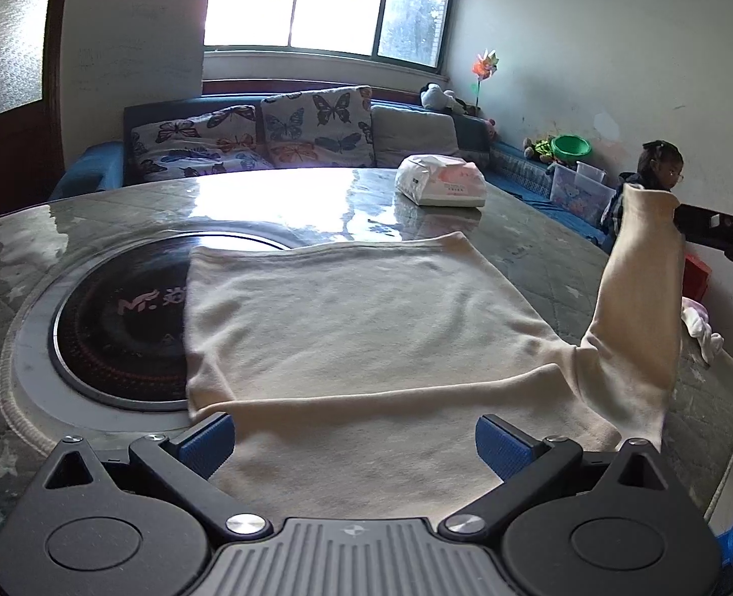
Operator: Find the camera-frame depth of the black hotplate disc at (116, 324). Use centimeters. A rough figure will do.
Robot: 24 centimeters.
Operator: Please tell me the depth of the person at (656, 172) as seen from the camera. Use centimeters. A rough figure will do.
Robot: 117 centimeters.
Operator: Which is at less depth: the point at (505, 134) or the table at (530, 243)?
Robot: The table at (530, 243).
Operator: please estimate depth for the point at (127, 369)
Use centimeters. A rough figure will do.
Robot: 21 centimeters.
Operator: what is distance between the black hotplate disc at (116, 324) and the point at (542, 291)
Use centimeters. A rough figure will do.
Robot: 39 centimeters.
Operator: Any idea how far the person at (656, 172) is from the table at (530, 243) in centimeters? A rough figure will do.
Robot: 130 centimeters.
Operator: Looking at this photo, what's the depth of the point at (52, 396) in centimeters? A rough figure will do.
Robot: 17 centimeters.
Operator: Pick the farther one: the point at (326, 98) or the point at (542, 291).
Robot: The point at (326, 98).
